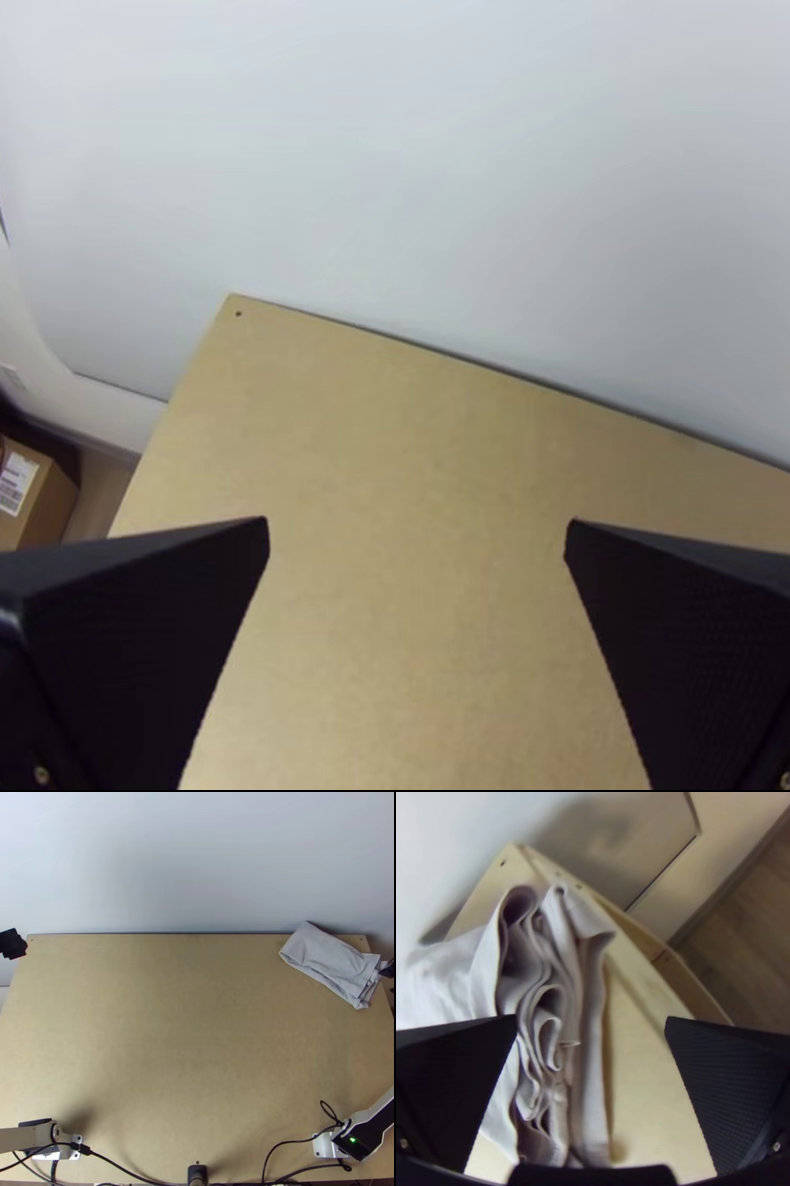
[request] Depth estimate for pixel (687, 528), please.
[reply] around 512 mm
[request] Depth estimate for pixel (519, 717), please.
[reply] around 379 mm
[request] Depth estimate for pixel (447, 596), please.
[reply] around 435 mm
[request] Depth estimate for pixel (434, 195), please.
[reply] around 426 mm
